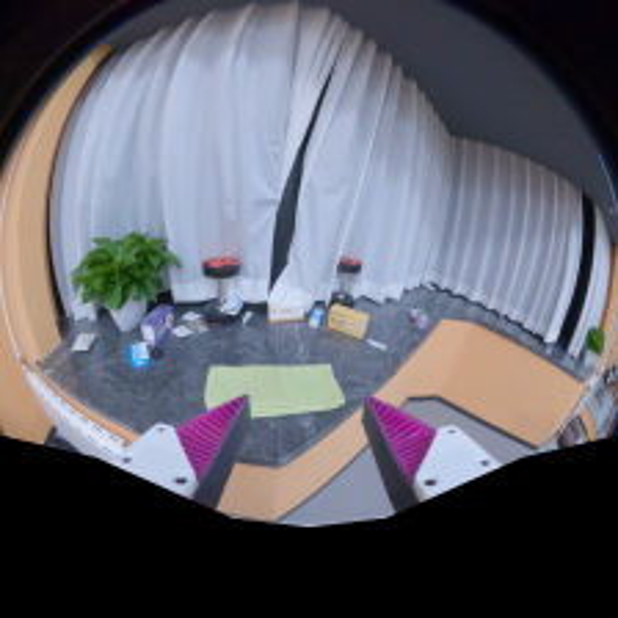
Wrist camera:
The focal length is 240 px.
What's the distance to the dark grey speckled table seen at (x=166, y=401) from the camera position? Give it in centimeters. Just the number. 56.6
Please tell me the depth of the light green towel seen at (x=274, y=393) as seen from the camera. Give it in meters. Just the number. 0.671
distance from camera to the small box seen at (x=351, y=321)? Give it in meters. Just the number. 1.055
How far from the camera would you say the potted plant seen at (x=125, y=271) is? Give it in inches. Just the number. 25.7
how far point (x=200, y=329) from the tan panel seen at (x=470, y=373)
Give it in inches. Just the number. 79.5
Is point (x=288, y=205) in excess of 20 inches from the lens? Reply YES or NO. YES.
